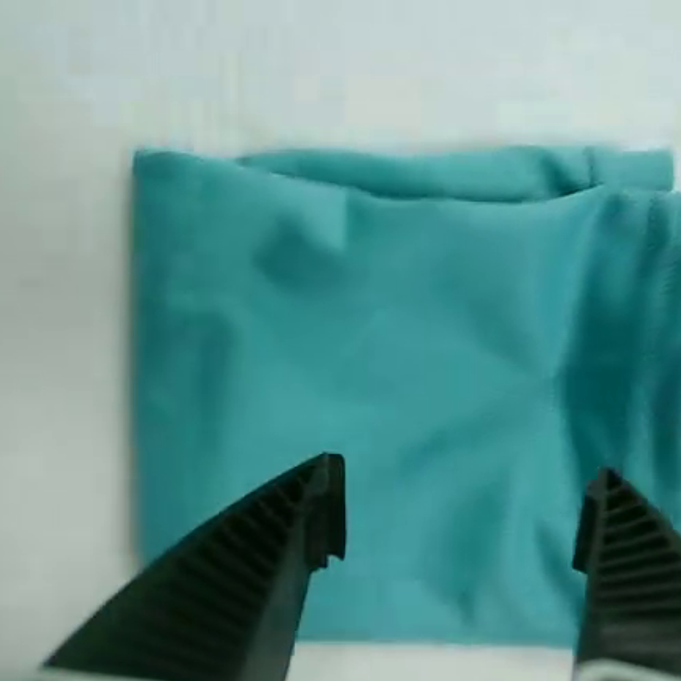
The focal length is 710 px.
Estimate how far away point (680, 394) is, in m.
0.198
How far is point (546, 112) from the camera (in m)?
0.219
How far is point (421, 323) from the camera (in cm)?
20.4
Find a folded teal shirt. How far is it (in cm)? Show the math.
Pixel: (402, 316)
Edge pixels: (428, 155), (428, 642)
Span in pixels = 642 − 155 = 487 px
Physical span ≈ 14.4 cm
Distance from the camera = focal length × physical span / span in pixels = 710 × 14.4 / 487 = 21.0 cm
